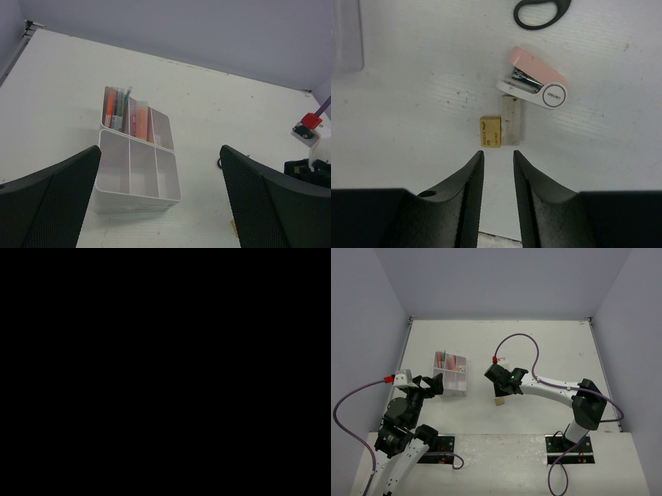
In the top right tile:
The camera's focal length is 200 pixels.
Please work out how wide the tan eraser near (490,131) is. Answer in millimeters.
roughly 22 millimeters

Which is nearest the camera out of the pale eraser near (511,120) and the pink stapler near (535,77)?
Looks like the pink stapler.

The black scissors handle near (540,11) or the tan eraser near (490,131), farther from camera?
The tan eraser is farther.

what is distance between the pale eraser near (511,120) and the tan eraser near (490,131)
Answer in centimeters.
Estimated: 2.6 centimeters.

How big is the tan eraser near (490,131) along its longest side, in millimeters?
Estimated 34 millimeters.

